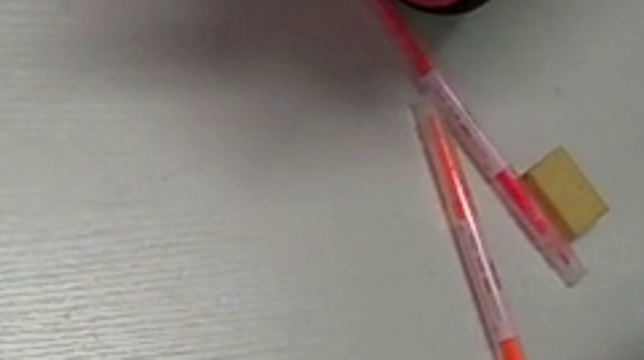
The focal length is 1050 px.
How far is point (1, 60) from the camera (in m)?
0.367
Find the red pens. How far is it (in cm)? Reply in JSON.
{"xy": [474, 230], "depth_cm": 40.3}
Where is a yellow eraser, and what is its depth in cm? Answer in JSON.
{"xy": [565, 190], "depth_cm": 41.4}
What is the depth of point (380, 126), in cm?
40.8
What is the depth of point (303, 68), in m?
0.405
